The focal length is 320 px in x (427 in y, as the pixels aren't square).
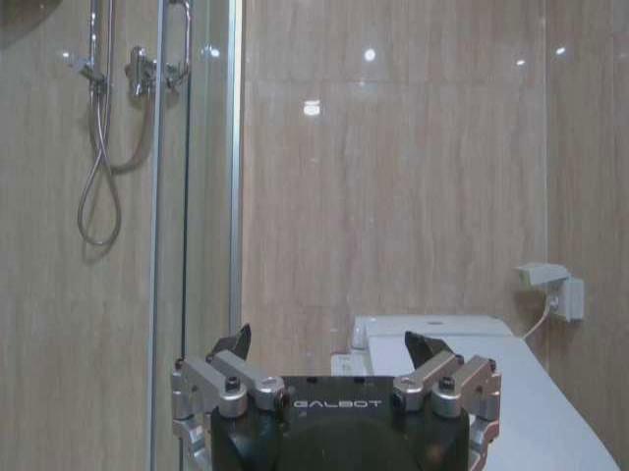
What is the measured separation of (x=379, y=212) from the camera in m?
1.018

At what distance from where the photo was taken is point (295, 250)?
1016 mm

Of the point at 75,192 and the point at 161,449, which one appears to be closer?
the point at 161,449

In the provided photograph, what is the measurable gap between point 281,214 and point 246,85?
34.7cm

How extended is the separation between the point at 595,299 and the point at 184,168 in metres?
1.151

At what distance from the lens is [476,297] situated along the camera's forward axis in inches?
38.74

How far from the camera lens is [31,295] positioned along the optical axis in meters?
1.021

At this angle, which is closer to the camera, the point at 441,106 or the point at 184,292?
the point at 184,292

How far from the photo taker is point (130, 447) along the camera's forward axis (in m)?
0.937

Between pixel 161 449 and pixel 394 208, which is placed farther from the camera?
pixel 394 208

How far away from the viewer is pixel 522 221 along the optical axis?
1001 mm

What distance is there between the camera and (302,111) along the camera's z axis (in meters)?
1.051

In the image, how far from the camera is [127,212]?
1050 millimetres

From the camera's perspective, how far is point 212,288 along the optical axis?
2.785 ft

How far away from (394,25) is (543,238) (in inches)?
28.06

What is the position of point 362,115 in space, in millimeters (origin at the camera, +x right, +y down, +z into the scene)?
(149, -316, 1046)

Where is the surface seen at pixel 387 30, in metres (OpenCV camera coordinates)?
(0.241, -0.540, 1.071)

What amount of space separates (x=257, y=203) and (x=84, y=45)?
0.742 meters

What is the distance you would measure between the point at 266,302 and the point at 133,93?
70.6cm

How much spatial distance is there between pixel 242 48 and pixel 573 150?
109.1 centimetres

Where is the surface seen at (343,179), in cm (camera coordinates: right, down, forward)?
(8.6, -15.5, 103.1)
